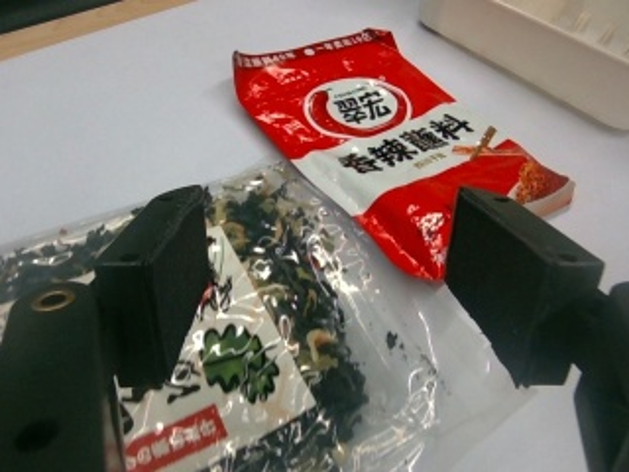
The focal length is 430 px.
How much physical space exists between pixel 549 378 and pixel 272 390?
0.11 meters

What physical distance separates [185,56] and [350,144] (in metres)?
0.16

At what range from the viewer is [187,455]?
0.492ft

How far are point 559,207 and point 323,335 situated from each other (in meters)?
0.18

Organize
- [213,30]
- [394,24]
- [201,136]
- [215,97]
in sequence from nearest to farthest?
[201,136]
[215,97]
[213,30]
[394,24]

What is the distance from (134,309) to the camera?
0.244ft

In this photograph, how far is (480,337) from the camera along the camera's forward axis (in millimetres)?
215

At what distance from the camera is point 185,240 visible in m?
0.09

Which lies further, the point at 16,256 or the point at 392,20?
the point at 392,20

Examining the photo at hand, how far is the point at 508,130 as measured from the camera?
32.0cm

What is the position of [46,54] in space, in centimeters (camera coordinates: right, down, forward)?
(-20.9, -14.1, 32.3)

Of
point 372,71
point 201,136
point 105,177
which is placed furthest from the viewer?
point 372,71

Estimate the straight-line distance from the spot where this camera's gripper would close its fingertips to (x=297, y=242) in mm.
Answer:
108

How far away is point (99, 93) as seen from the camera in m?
0.30

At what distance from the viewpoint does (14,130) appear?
26.9 cm

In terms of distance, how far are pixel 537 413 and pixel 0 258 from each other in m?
0.26

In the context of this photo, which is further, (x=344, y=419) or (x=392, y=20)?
(x=392, y=20)

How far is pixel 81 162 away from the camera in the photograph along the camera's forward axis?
0.26 meters

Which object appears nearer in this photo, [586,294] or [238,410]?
[586,294]

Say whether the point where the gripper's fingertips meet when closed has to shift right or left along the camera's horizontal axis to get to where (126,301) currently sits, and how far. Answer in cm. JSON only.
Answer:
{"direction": "left", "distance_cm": 3.5}

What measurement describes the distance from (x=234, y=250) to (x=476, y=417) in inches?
5.26

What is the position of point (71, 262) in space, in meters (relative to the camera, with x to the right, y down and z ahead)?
(-0.114, 0.013, 0.197)

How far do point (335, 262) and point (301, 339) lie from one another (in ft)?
0.15

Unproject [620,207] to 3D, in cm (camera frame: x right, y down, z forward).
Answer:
(19.9, -1.9, 28.2)

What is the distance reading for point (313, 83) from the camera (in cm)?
31.8

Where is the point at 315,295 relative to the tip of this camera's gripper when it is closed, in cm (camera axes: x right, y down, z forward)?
(-0.1, 3.2, 9.0)

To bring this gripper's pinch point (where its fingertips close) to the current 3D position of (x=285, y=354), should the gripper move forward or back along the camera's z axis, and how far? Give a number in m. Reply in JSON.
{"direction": "forward", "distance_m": 0.066}
